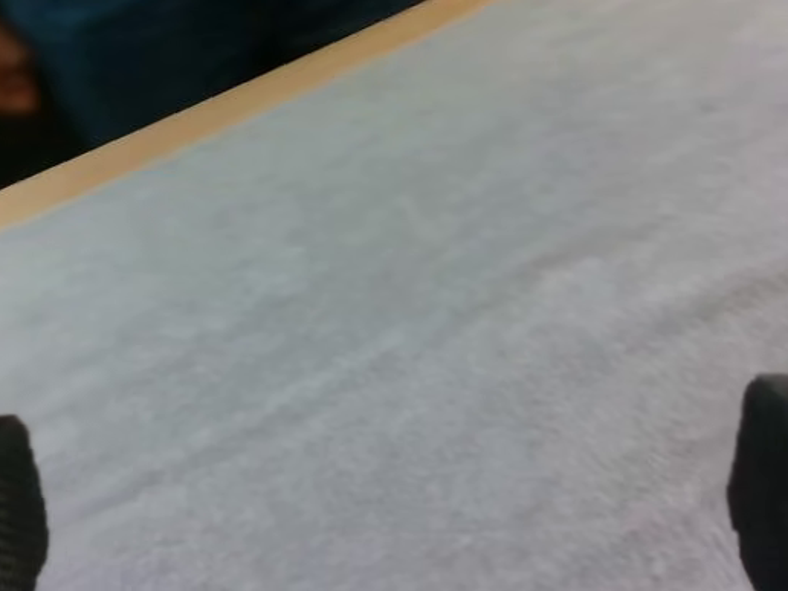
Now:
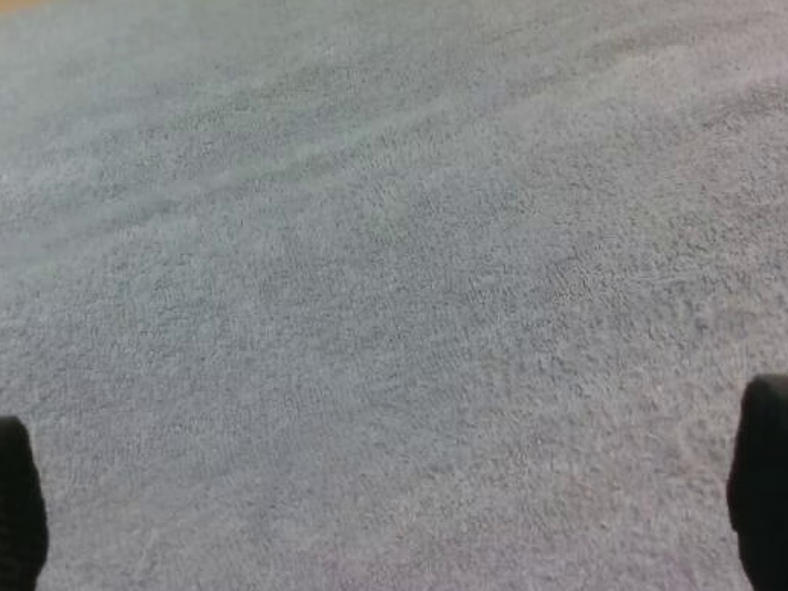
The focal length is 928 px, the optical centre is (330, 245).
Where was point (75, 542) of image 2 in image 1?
out of view
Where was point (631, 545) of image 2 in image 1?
out of view
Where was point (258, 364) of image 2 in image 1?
out of view
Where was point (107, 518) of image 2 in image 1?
out of view
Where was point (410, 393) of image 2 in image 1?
out of view
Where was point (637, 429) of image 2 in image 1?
out of view
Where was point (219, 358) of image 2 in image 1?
out of view
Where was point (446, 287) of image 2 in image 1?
[427, 549]
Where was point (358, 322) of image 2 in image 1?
out of view
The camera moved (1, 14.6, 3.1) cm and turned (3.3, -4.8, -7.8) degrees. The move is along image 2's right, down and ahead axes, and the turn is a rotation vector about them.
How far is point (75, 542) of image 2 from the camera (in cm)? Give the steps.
In image 1: out of view, so can't triangulate
Depth ≈ 32.3 cm
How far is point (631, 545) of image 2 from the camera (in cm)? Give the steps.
In image 1: out of view, so can't triangulate
Depth ≈ 28.8 cm
